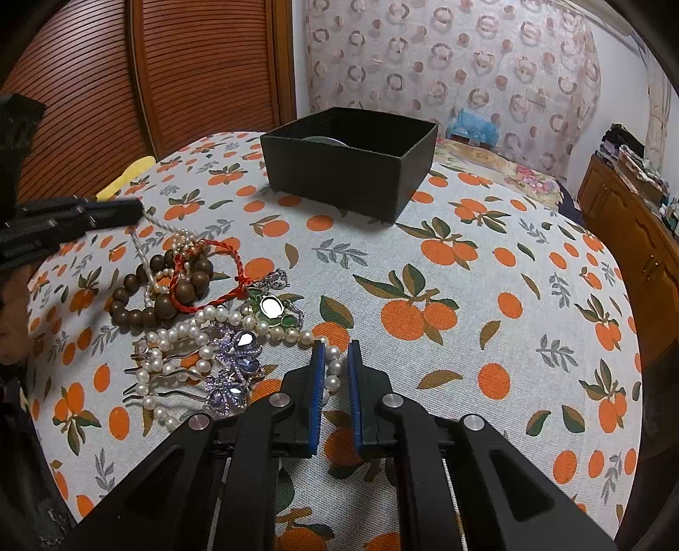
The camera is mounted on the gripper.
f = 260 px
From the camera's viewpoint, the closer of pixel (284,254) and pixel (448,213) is pixel (284,254).
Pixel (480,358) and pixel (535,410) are 4.8 centimetres apart.
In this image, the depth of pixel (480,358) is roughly 12.4 centimetres.
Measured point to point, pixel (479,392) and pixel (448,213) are 15.4 centimetres apart.
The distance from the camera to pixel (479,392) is 11.2 centimetres.
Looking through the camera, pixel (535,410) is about 10.1 centimetres away.
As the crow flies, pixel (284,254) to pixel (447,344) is 11.9 centimetres.
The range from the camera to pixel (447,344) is 13.2 centimetres.
